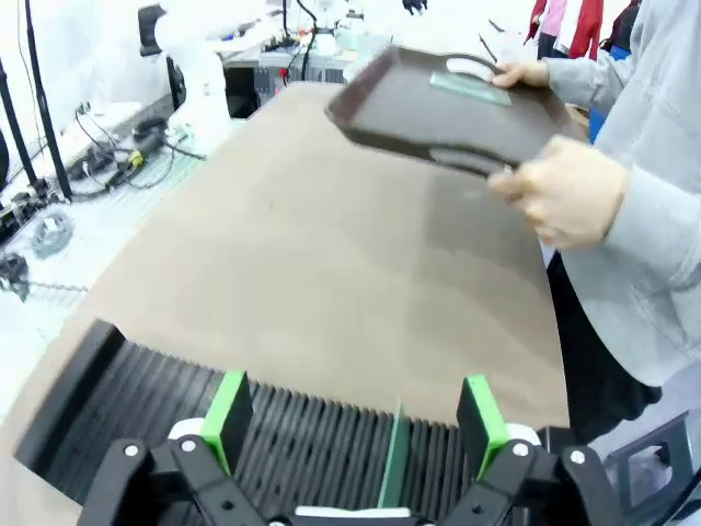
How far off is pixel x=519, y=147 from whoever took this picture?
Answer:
0.405 meters
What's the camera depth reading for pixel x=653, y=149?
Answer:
0.313 meters
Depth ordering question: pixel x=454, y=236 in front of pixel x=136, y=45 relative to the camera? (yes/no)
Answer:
yes
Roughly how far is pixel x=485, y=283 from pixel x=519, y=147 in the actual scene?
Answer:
0.175 meters
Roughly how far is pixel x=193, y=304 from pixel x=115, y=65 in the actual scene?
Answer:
3.128 meters
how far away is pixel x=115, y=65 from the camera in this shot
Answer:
2.424 meters
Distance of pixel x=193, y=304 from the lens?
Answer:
0.437 meters
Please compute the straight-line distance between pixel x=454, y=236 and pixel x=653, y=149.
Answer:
0.301 meters
